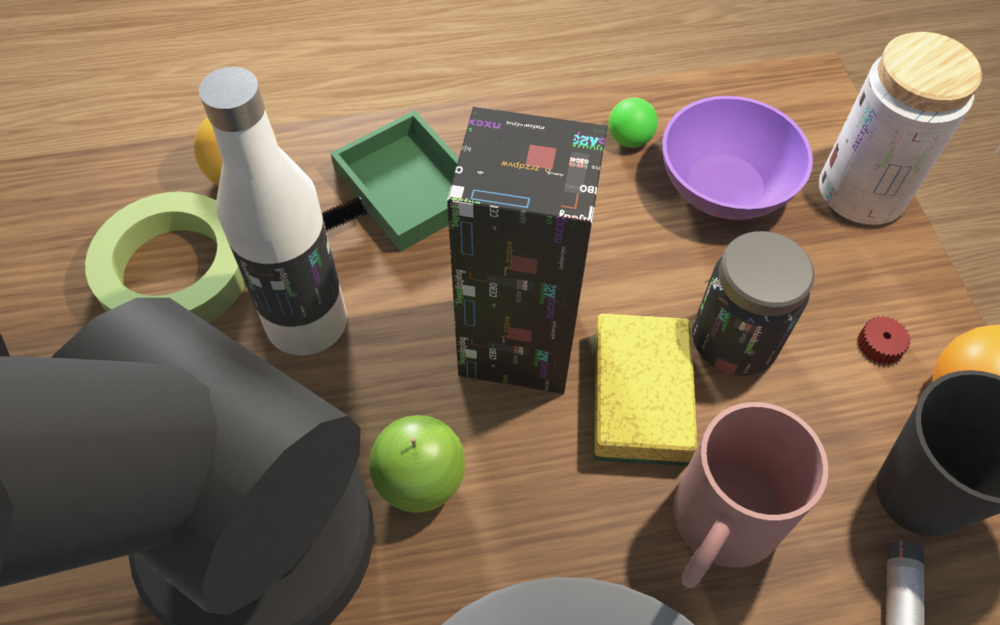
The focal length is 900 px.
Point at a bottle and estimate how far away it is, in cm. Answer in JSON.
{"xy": [272, 220], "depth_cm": 52.0}
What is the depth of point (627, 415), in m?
0.590
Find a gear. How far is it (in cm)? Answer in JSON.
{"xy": [883, 340], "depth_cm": 64.0}
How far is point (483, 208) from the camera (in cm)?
46.8
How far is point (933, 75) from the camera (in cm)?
60.2
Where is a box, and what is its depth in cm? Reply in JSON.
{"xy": [521, 244], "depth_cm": 48.9}
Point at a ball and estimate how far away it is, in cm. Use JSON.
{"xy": [633, 123], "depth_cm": 71.9}
